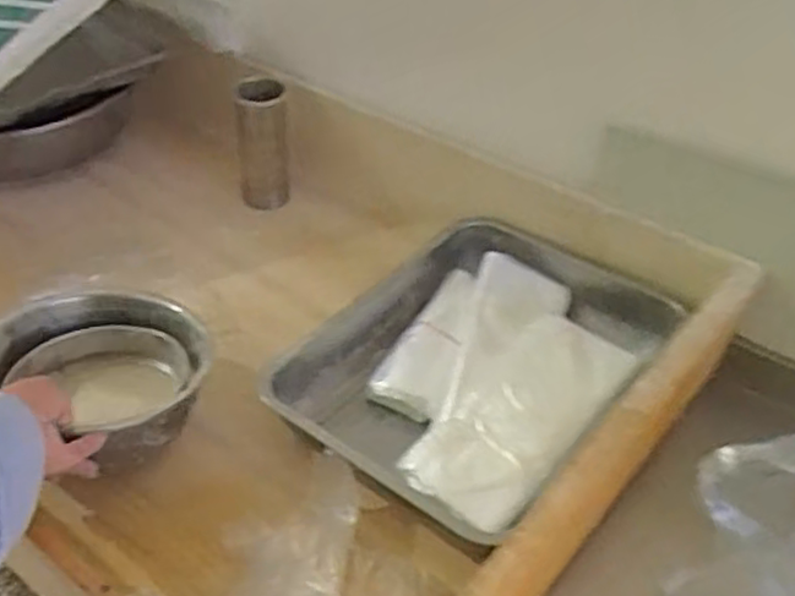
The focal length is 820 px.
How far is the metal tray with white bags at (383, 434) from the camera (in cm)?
82.4
